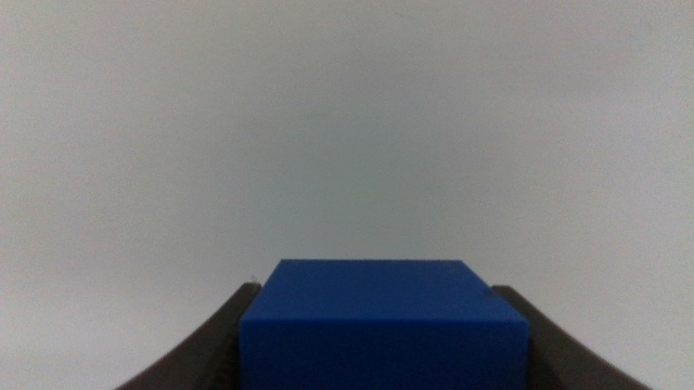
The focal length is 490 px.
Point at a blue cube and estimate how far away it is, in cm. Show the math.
Location: (358, 324)
Edge pixels: (240, 325), (527, 325)
Size in pixels = 527 − 240 = 287 px
Real size ≈ 5.6 cm
Depth = focal length × real size ÷ size in pixels = 490 × 5.6 ÷ 287 = 9.6 cm
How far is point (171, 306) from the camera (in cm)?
28.2
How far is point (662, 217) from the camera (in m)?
0.284
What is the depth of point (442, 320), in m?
0.101
